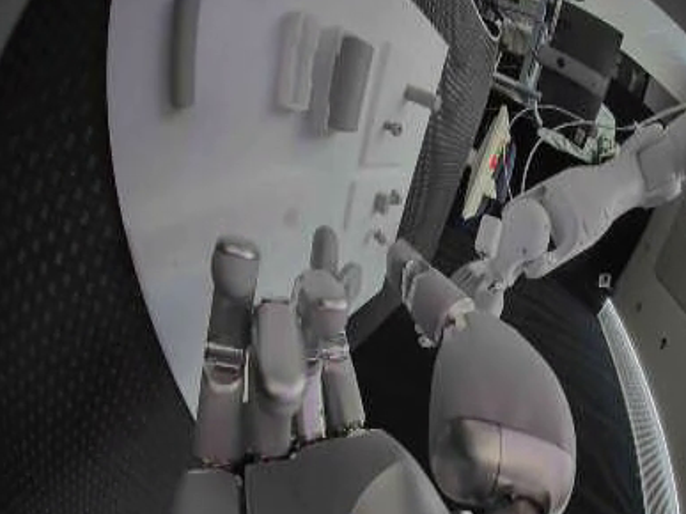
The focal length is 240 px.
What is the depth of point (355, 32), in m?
0.157
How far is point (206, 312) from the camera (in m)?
0.168
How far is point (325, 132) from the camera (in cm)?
19.2
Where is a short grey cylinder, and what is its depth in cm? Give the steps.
Pixel: (350, 78)
Edge pixels: (339, 130), (358, 38)
Size in pixels = √((358 − 339)² + (130 − 38)²) = 94 px
True size ≈ 6.0 cm
Distance from the camera = focal length × true size / size in pixels = 240 × 6.0 / 94 = 15.3 cm
